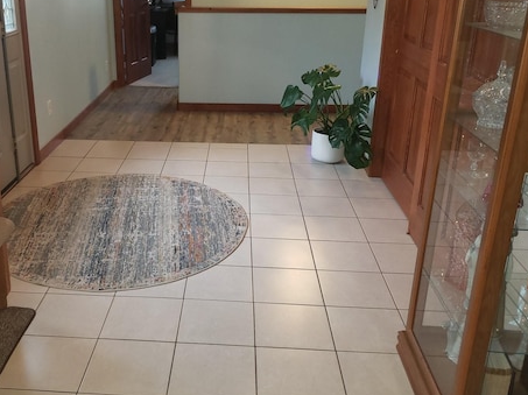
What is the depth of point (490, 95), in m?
1.627
